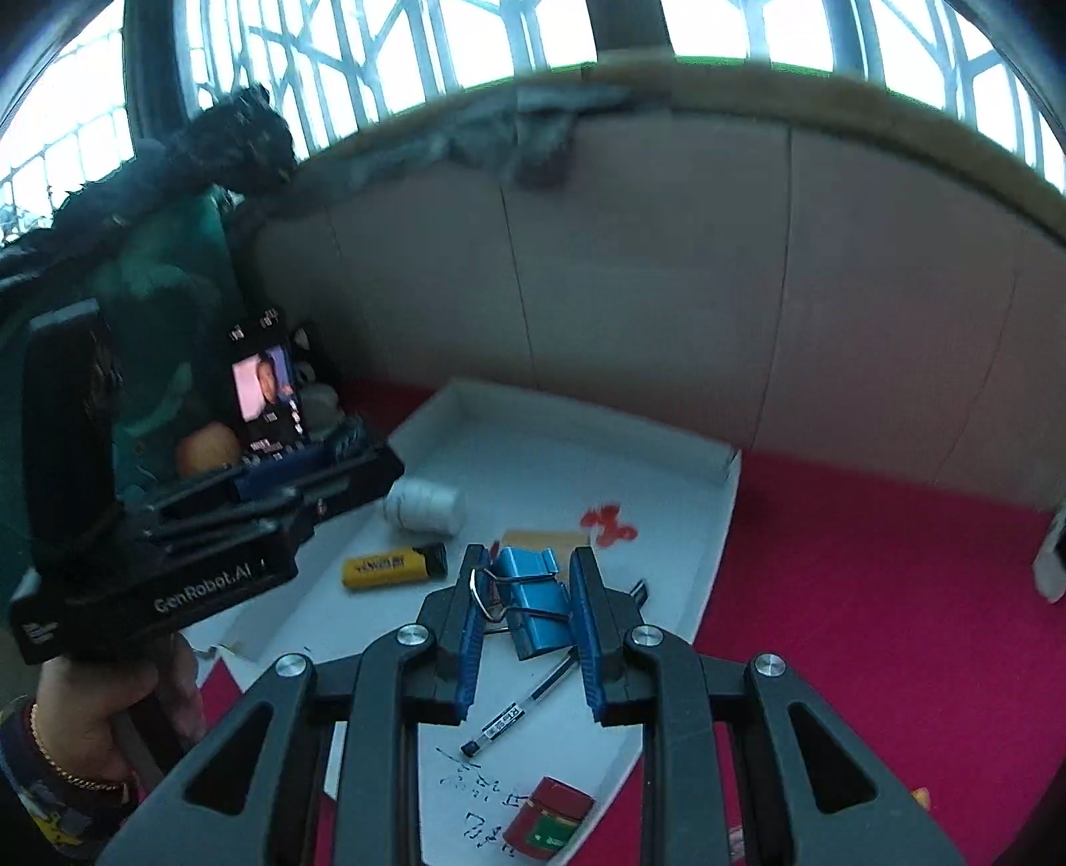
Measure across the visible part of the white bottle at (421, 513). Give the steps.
Physical size: about 3.8 cm
Edge pixels: (417, 533), (430, 481)
Size in pixels = sqrt((430 - 417)^2 + (533 - 481)^2) = 54 px
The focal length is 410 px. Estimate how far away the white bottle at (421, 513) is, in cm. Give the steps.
Distance = focal length * physical size / size in pixels = 410 * 3.8 / 54 = 28.9 cm
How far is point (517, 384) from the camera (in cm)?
37.6
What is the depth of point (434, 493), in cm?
27.7
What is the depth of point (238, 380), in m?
0.336
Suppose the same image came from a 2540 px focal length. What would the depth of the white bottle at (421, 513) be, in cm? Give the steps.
Distance = focal length * physical size / size in pixels = 2540 * 3.8 / 54 = 178.7 cm
